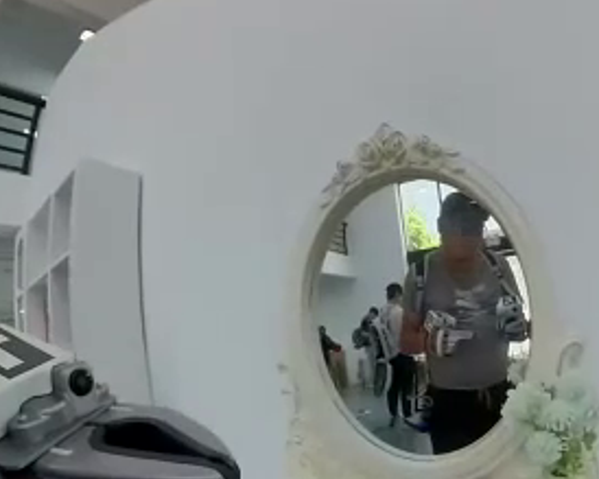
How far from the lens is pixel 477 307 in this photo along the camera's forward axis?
53.5 cm

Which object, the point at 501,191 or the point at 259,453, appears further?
the point at 259,453

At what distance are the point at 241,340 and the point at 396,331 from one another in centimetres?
41.7

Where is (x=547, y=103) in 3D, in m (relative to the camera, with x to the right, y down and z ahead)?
(0.444, -0.286, 0.512)

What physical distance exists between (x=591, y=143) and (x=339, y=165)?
49.8 cm

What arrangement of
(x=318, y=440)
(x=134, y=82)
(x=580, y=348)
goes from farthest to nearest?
(x=134, y=82) > (x=318, y=440) > (x=580, y=348)

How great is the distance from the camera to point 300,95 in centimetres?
86.2

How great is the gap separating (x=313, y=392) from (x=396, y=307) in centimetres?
26.8

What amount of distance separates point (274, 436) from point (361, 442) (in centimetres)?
24.2

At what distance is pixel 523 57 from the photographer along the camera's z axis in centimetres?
55.6

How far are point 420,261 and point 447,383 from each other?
9.85 inches

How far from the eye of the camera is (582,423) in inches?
10.33

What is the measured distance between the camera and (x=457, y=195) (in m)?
0.59

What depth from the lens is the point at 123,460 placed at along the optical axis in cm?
14.6

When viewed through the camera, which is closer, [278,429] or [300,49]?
[278,429]

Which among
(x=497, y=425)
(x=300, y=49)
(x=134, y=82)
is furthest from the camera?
(x=134, y=82)

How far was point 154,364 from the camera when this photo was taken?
3.664 feet

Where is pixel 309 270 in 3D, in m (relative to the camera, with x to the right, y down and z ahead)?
(0.020, 0.066, 0.729)

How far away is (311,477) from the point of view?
0.65m

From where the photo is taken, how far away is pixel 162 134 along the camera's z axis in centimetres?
126.2

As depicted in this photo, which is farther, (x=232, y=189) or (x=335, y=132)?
(x=232, y=189)

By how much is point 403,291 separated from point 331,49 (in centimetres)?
64.7

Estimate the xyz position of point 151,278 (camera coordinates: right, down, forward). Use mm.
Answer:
(-517, 121, 1165)
